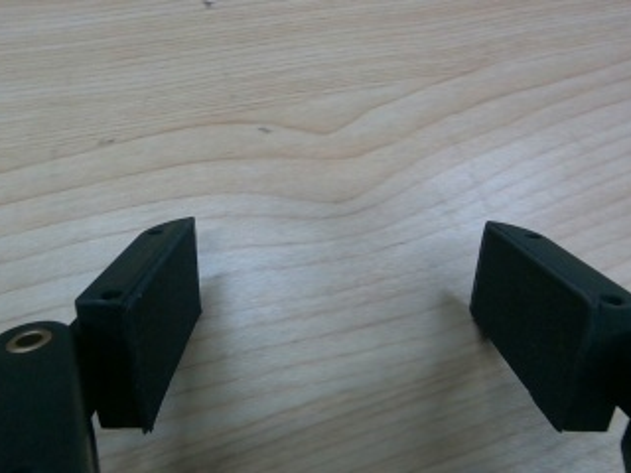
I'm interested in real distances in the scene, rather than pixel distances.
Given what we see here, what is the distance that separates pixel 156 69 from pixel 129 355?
4.33 inches

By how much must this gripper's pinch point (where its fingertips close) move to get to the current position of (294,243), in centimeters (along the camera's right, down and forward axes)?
(-1.1, -0.5, 0.0)

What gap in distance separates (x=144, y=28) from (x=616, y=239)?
0.537ft

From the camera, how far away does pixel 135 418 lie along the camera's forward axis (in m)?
0.066

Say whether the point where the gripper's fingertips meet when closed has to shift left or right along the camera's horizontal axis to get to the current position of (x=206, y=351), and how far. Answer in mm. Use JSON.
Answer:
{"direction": "left", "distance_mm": 31}

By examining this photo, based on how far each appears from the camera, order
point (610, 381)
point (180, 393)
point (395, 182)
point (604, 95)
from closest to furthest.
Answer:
point (610, 381) → point (180, 393) → point (395, 182) → point (604, 95)

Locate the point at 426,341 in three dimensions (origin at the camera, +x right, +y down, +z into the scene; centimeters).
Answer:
(2.6, 2.5, 10.3)

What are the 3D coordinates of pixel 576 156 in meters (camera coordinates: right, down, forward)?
(0.078, -0.024, 0.131)

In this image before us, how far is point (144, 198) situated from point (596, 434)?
12.0 centimetres

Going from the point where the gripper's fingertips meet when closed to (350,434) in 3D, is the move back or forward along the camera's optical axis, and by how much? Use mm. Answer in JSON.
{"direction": "back", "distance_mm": 21}

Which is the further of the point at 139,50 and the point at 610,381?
the point at 139,50

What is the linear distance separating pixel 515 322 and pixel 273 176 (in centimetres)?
7.3

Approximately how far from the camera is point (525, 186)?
0.125 m

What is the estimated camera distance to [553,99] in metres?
0.142

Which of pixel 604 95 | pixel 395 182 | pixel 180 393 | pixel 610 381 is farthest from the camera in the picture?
pixel 604 95

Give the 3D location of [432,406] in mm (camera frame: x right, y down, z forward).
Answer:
(26, 38, 96)

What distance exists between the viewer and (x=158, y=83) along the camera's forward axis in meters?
0.137

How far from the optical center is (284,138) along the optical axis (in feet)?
0.423

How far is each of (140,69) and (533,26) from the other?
14.1 centimetres

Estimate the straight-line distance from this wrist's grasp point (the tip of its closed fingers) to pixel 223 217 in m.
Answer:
0.033

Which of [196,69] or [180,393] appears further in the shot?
[196,69]

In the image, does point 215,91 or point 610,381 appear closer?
point 610,381

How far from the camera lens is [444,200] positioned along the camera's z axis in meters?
0.122

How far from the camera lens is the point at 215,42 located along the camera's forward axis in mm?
148

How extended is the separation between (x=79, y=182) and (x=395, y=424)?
0.105 metres

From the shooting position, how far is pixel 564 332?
0.225 feet

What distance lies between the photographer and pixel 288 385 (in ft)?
0.316
